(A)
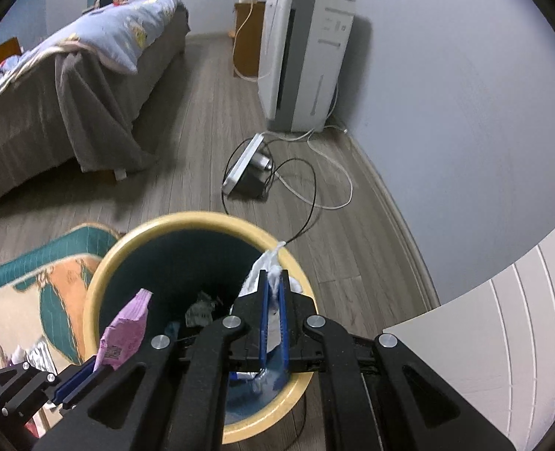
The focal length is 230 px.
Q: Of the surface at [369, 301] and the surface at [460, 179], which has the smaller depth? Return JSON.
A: {"estimate": "surface at [460, 179]"}
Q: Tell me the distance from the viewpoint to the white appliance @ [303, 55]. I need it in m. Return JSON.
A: {"estimate_m": 0.581}
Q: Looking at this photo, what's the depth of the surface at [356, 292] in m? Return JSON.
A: {"estimate_m": 0.511}
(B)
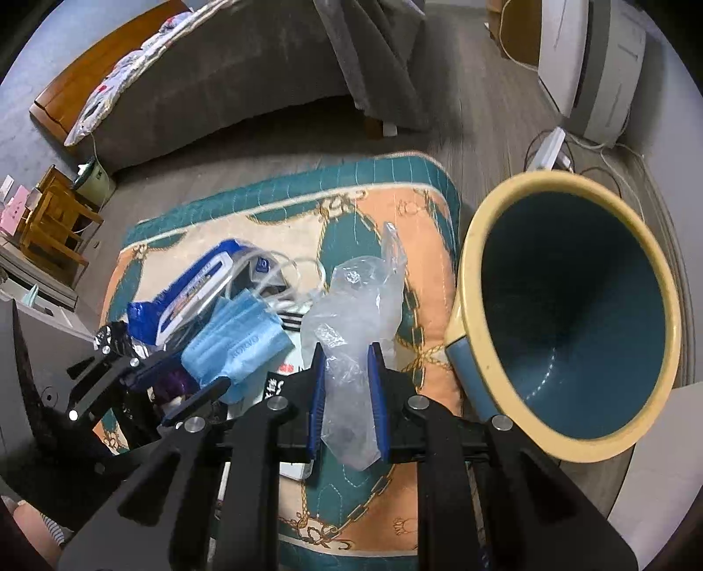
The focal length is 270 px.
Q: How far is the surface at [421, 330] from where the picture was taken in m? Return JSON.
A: {"estimate_m": 0.193}
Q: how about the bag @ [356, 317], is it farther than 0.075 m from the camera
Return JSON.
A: {"estimate": true}
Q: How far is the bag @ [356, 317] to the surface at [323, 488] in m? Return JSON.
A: {"estimate_m": 0.140}
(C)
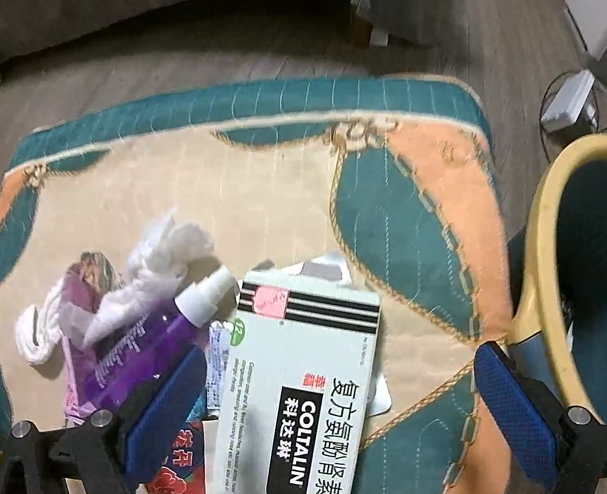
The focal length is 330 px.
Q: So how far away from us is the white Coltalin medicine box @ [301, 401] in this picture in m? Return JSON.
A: {"estimate_m": 0.146}
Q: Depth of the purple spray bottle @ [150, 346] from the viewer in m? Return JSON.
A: {"estimate_m": 0.173}
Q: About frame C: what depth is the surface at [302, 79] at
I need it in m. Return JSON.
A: {"estimate_m": 0.242}
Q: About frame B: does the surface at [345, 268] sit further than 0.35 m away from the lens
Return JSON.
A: {"estimate": false}
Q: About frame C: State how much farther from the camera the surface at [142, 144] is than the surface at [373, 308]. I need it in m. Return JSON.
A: {"estimate_m": 0.089}
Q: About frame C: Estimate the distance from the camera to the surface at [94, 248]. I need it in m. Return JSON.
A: {"estimate_m": 0.231}
